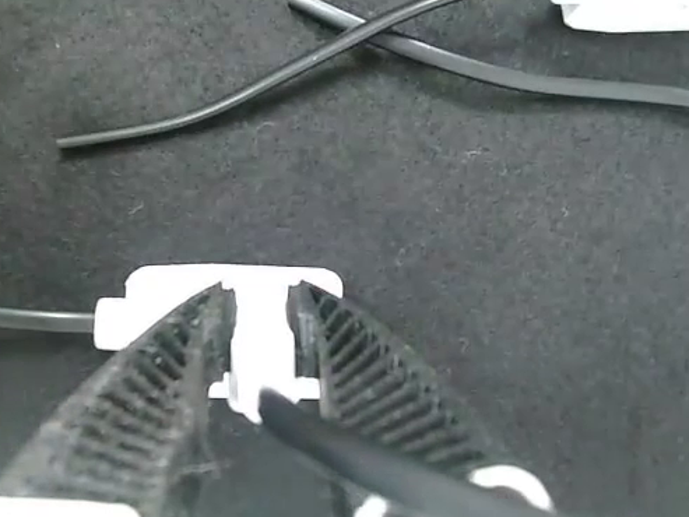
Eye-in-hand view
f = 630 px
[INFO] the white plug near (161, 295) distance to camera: 0.139 metres
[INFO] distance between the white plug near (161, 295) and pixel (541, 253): 0.100 metres
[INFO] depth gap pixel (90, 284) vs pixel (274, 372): 0.033 metres
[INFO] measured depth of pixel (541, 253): 0.174 metres
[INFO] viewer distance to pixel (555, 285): 0.175 metres
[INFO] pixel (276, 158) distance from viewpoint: 0.162 metres
